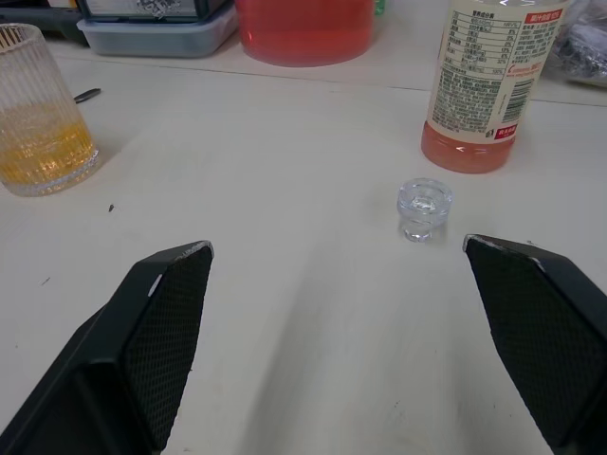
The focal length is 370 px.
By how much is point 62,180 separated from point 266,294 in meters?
0.18

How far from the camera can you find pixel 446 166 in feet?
0.85

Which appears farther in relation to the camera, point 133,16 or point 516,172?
point 133,16

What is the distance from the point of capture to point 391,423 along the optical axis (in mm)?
141

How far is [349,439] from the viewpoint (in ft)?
0.45

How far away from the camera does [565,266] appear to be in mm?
72

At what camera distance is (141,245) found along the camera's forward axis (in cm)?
21.8

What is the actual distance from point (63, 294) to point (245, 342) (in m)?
0.10

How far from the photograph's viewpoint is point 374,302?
0.18m

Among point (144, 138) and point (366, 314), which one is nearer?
point (366, 314)

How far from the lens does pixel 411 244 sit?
0.21 metres

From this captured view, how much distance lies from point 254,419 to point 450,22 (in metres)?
0.23

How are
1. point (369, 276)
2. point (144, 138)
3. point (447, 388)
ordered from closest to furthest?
point (447, 388) < point (369, 276) < point (144, 138)

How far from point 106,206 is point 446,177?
0.23 m

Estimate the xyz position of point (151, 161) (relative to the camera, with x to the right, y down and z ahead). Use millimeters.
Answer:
(-117, -48, 283)

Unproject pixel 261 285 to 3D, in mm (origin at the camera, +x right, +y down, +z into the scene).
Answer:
(-22, 32, 192)

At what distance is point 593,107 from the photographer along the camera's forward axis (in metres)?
0.31

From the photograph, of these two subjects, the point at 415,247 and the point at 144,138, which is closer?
the point at 415,247

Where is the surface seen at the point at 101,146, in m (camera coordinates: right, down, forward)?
(-0.167, -0.064, 0.302)

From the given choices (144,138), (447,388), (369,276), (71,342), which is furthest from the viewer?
(144,138)

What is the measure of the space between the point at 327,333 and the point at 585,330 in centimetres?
12.0

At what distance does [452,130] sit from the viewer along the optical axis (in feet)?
0.81

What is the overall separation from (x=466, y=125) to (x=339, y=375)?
0.18 metres
